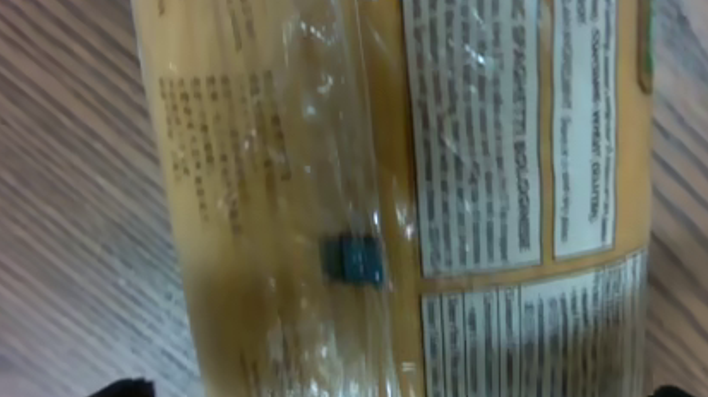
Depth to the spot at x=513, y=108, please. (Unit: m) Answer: 0.069 metres.
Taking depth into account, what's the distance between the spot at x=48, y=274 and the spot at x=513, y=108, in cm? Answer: 11.3 centimetres.
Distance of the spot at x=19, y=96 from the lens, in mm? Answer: 123 millimetres.
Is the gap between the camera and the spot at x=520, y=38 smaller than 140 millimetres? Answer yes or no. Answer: Yes.
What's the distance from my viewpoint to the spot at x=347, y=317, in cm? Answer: 7.7 centimetres.
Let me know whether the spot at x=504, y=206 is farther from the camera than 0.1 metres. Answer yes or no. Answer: No.
